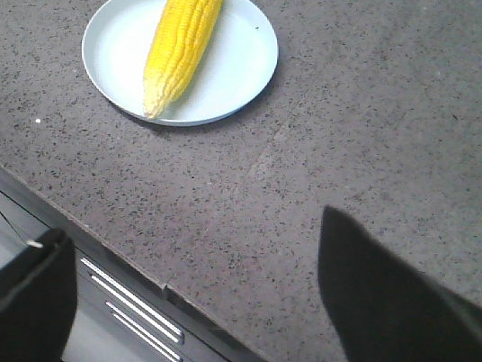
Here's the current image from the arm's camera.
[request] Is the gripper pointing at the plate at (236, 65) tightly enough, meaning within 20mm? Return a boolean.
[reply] False
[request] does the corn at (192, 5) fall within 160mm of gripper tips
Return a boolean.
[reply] False
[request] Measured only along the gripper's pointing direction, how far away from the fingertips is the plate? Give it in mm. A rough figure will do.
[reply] Approximately 326mm
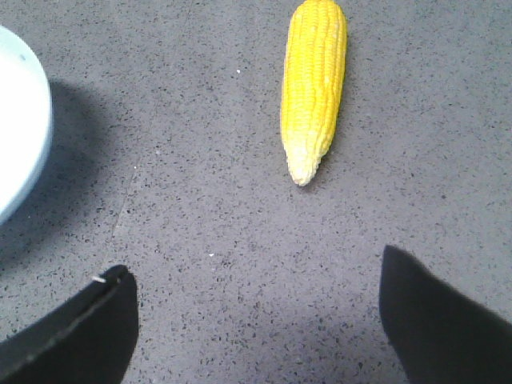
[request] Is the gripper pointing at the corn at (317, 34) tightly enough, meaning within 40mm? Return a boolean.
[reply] False
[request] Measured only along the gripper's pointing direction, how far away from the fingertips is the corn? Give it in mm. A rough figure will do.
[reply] Approximately 250mm
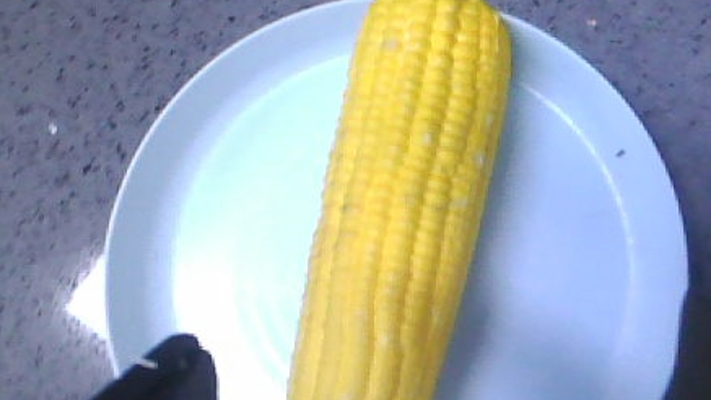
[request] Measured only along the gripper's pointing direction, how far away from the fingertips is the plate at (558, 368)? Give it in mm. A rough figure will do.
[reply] Approximately 123mm
